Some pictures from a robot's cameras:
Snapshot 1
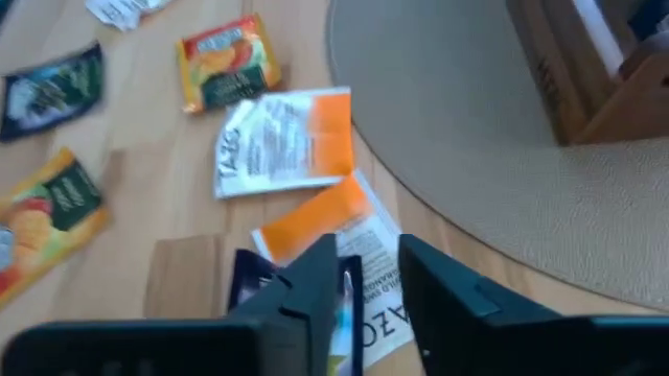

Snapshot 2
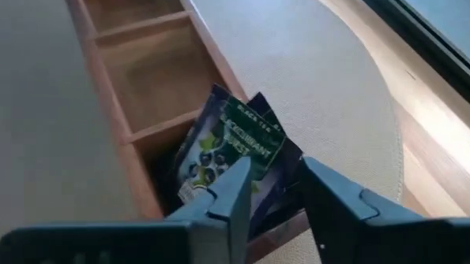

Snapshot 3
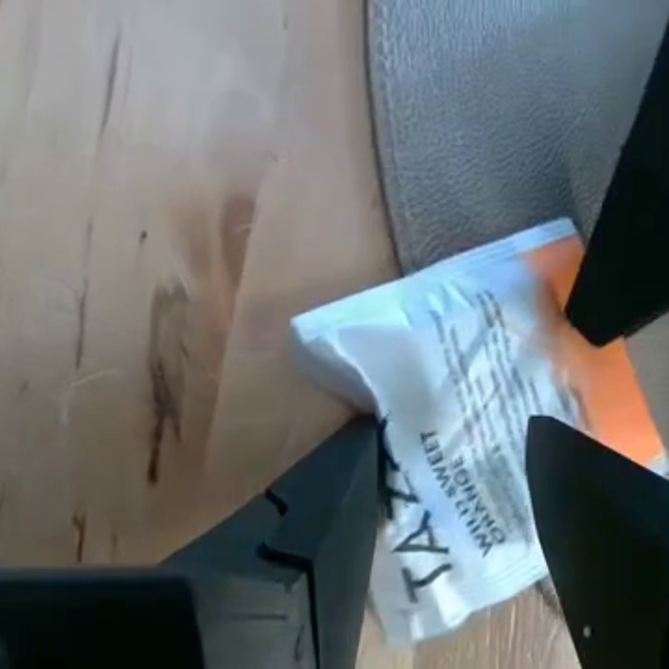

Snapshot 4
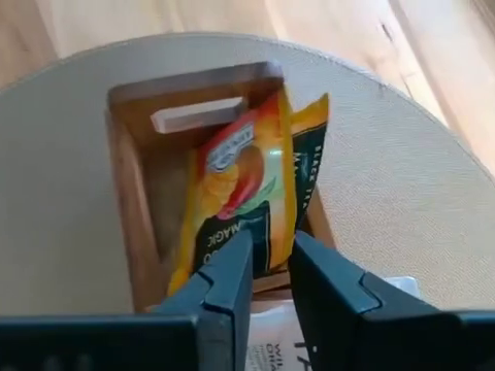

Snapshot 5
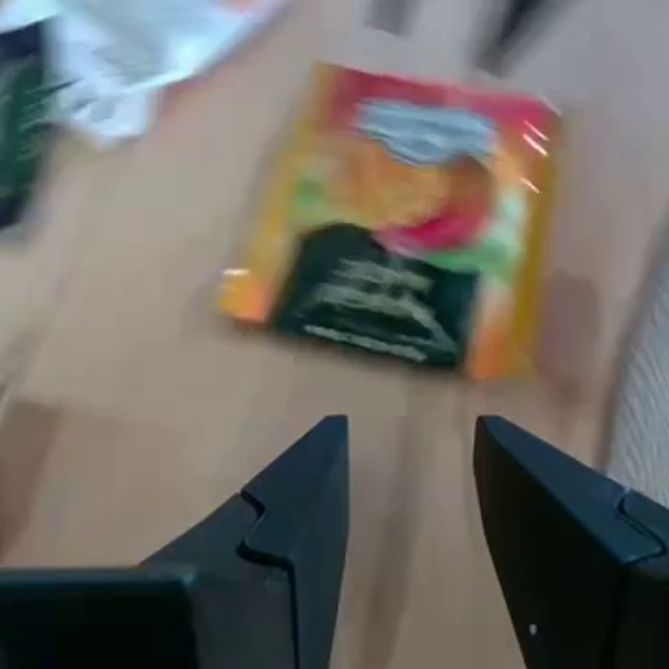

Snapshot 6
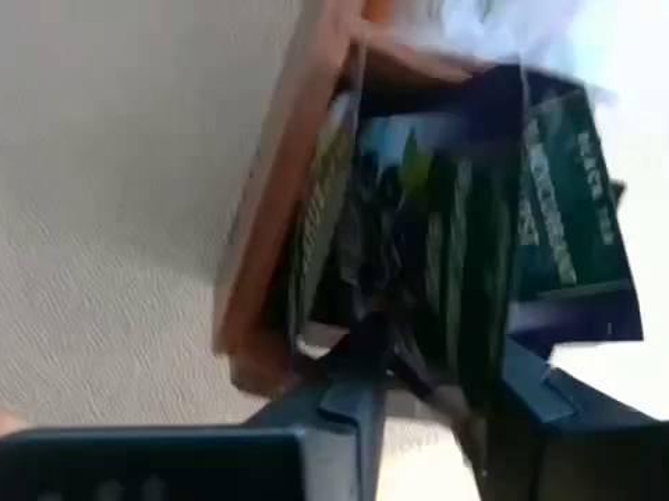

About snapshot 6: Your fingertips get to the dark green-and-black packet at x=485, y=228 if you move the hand 0.008 m to the right, 0.032 m up and 0.023 m back.
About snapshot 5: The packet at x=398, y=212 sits 0.137 m from the camera.
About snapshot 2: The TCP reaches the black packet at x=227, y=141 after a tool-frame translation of 0.024 m to the left, 0.004 m up and 0.016 m forward.
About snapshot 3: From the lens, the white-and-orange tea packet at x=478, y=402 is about 0.113 m away.
